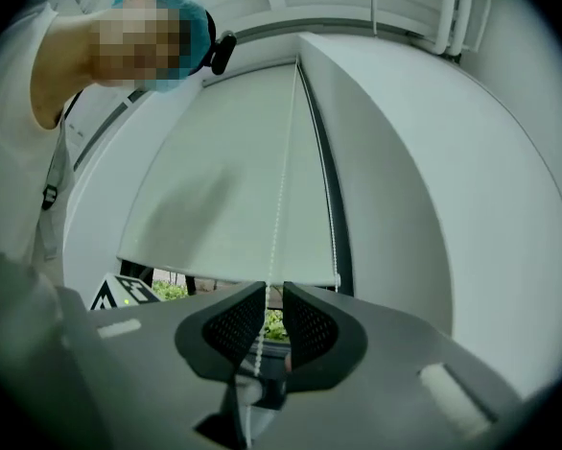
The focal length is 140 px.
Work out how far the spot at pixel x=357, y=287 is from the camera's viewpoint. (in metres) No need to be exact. 0.25 m.
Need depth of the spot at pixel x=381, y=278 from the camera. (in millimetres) 159 mm.
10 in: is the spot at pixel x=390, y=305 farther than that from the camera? No.
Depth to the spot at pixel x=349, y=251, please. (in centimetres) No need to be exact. 28 cm.
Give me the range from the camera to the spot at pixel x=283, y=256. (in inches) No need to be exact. 12 in.
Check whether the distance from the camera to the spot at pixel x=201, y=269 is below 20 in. Yes.
